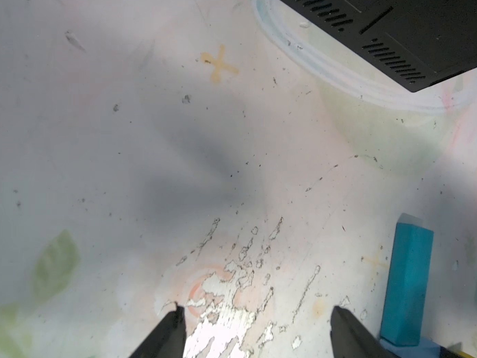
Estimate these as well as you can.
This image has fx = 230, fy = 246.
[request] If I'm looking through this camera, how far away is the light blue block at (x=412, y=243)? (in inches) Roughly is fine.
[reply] roughly 7 in
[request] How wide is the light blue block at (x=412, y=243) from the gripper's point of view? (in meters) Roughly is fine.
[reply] roughly 0.03 m
